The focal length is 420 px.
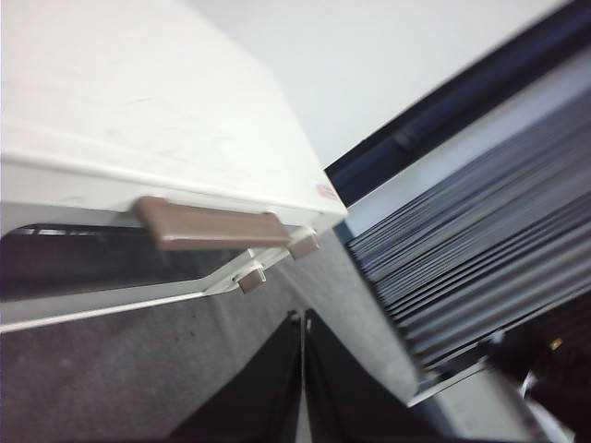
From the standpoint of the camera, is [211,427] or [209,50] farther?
[209,50]

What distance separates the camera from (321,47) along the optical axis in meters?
1.042

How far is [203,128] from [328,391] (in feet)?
0.730

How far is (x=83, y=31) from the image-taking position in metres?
0.212

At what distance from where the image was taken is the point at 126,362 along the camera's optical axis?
0.373m

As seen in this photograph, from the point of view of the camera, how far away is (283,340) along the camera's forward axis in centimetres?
9.9

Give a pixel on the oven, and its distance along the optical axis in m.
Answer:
[138, 120], 0.213 m

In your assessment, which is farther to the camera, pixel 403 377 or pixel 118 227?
pixel 403 377

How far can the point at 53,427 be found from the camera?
29.6 cm

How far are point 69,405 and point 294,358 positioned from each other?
0.299 metres

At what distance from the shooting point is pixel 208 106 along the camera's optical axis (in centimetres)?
29.3

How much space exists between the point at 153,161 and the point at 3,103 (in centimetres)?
6.8

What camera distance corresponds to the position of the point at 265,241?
28.7 cm

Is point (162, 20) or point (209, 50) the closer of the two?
point (162, 20)

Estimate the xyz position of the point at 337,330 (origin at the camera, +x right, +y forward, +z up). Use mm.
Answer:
(64, 766, -199)

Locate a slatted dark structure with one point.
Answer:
(471, 268)

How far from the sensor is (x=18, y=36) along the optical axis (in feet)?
0.557

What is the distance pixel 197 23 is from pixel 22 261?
252 mm

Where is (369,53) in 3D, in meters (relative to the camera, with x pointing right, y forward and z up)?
(0.188, 1.174, 0.469)
